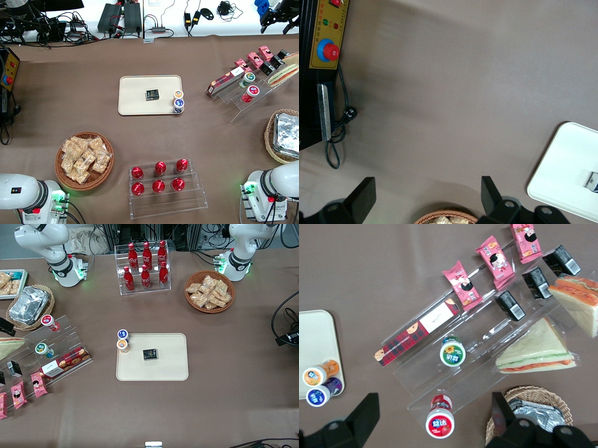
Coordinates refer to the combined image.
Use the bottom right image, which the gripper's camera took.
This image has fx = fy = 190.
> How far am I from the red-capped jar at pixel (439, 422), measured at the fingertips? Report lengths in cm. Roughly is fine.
25cm
